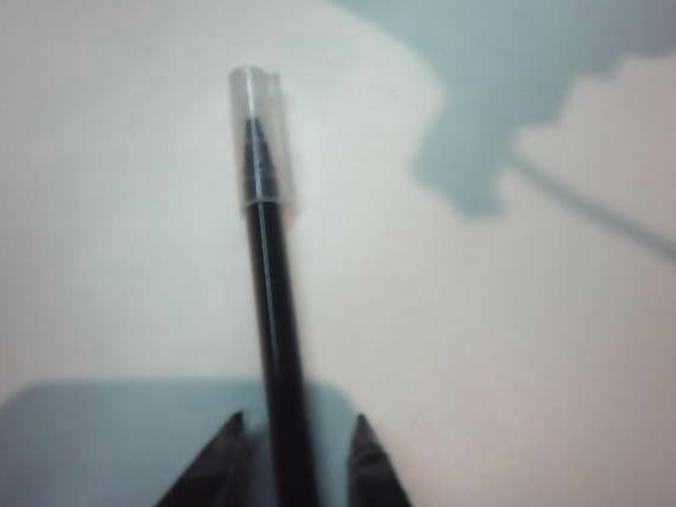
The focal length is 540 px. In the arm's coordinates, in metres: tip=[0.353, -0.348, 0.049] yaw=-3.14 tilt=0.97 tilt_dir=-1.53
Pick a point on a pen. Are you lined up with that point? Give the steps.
Pen: pixel (272, 305)
Going straight down, the gripper lands at: (303, 442)
Offset right in the image ≈ -0.007 m
Offset up in the image ≈ 0.025 m
Image right, in the arm's axes = (cos(yaw), sin(yaw)) = (cos(-3.14), sin(-3.14)) = (-1.000, -0.002)
Image up, in the arm's axes = (-sin(yaw), cos(yaw)) = (0.002, -1.000)
Move = offset right · image right + offset up · image up = -0.007 · (-1.000, -0.002) + 0.025 · (0.002, -1.000) = (0.007, -0.025) m
Goal = tip + move = (0.353, -0.348) + (0.007, -0.025) = (0.360, -0.373) m
Length of the move = √(0.007² + (-0.025)²) = 0.026 m
Lined up (within 0.02 m)? 0.026 ≥ 0.02, so no
